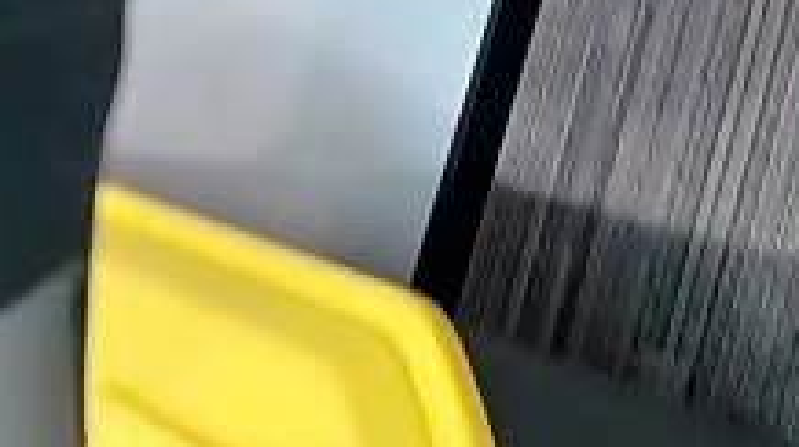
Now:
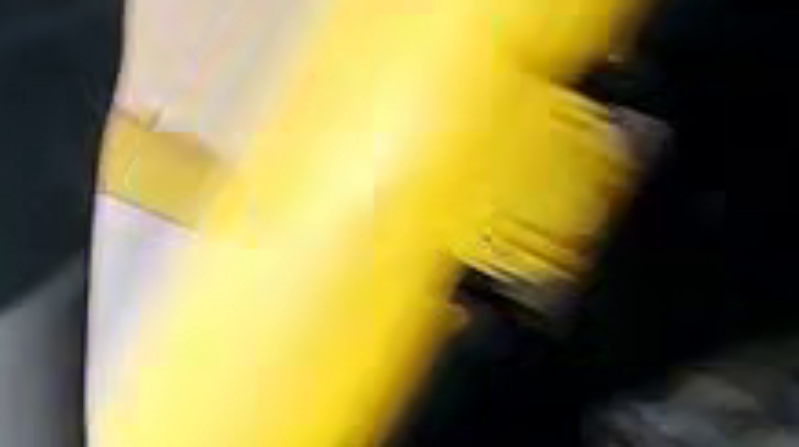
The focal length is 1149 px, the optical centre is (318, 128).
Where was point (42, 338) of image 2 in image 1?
on the gripper
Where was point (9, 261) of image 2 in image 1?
on the gripper
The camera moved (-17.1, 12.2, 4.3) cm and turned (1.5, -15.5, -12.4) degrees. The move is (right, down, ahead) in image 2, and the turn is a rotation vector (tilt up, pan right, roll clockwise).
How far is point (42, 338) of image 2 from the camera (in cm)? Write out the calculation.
Same point in image 1: it moves with the camera, so can't triangulate
Depth ≈ 6.2 cm
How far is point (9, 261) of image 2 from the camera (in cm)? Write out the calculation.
Same point in image 1: it moves with the camera, so can't triangulate
Depth ≈ 5.7 cm
